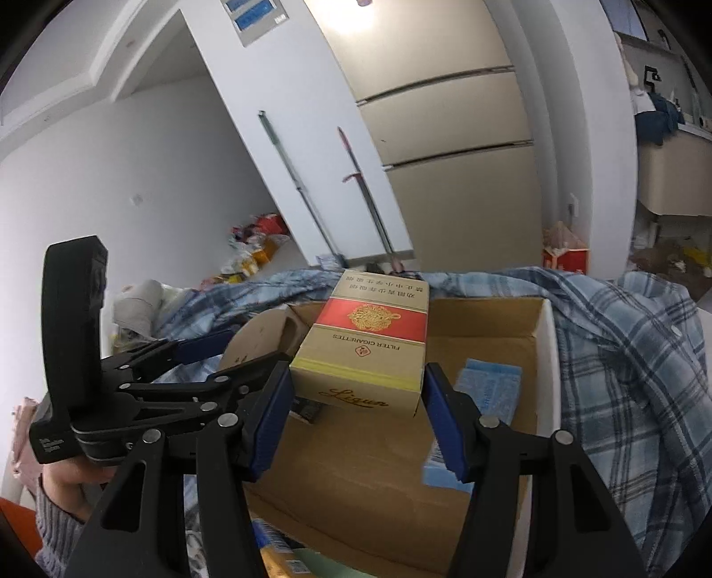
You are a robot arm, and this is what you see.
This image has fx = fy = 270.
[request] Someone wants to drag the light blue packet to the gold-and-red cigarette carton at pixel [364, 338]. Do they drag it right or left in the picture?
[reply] Left.
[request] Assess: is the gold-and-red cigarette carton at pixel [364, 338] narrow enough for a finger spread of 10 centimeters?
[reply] Yes.
